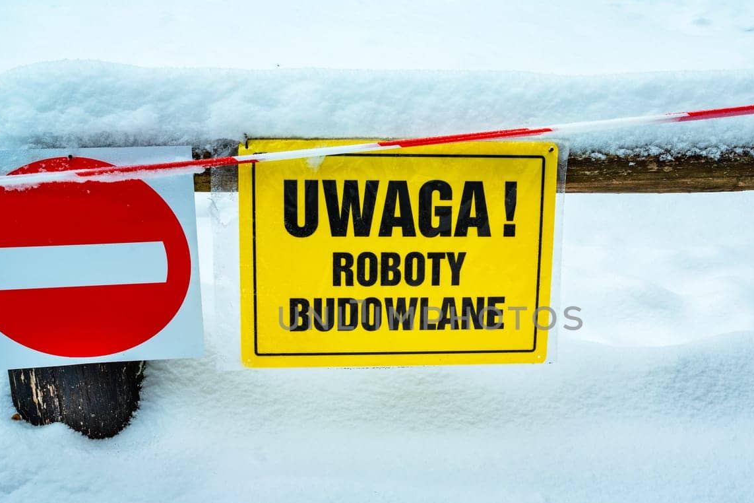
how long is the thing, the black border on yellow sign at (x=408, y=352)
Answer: 335mm end to end.
